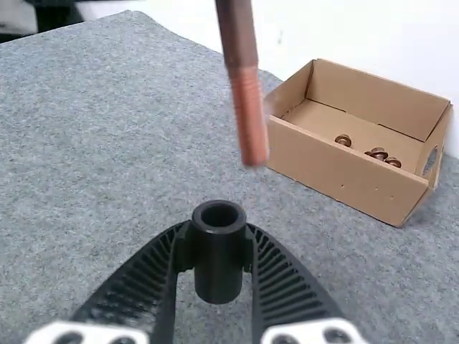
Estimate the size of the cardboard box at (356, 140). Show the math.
Actual size ~ 19.9 cm
Edge pixels: (270, 112), (439, 168)
Size in the image = sqrt((439 - 270)**2 + (168 - 112)**2) = 178 px
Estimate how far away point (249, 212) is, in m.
0.34
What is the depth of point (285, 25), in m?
0.51
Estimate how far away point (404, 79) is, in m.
0.44
